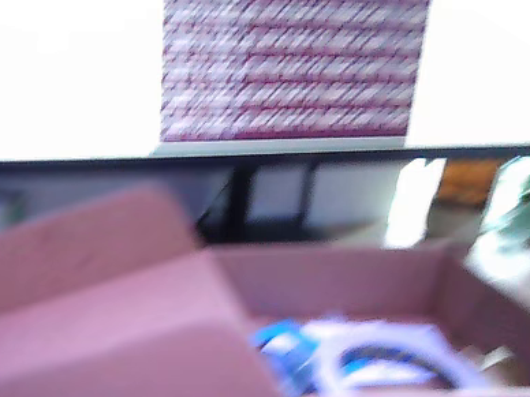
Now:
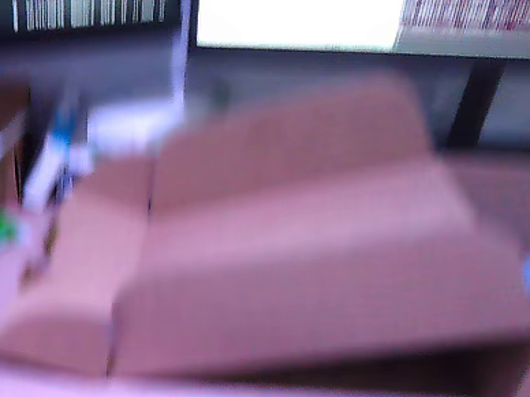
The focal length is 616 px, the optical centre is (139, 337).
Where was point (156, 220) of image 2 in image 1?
out of view
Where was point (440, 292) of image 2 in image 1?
[201, 378]
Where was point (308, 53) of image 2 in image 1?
[82, 167]
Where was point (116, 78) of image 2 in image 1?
out of view
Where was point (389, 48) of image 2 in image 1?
[148, 155]
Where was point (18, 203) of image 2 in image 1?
out of view
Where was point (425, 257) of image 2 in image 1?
[181, 350]
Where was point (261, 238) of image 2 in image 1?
[61, 337]
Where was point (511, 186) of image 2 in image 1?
[269, 265]
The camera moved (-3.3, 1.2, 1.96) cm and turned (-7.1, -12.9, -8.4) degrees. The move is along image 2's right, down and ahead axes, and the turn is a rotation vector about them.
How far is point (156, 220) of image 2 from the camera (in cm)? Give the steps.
Same point in image 1: out of view, so can't triangulate
Depth ≈ 48.4 cm
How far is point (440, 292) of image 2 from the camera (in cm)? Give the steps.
Same point in image 1: (201, 378)
Lens distortion: small
With the camera's turn undone = (201, 378) rotated by (7.1, 12.9, 8.4) degrees = (345, 321)
Disparity in x = 345 - 440 = -95 px
Pixels from centre = 345 - 139 = 206 px
Depth = (focal length × move right - pixels from centre × move ahead) / disparity = (616 × (-3.3) - 206 × 1.96) / (-95) = (-2032.8 - 403.76) / (-95) = -2436.56 / (-95) = 25.6 cm
